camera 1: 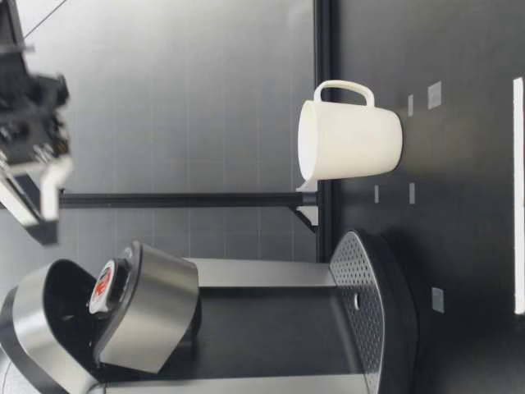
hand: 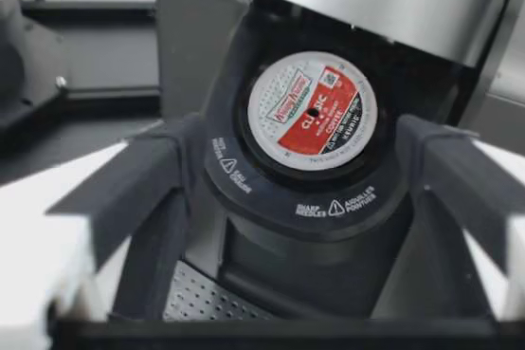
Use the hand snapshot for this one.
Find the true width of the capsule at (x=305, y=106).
0.051 m

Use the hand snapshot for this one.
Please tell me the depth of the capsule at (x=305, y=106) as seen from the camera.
0.236 m

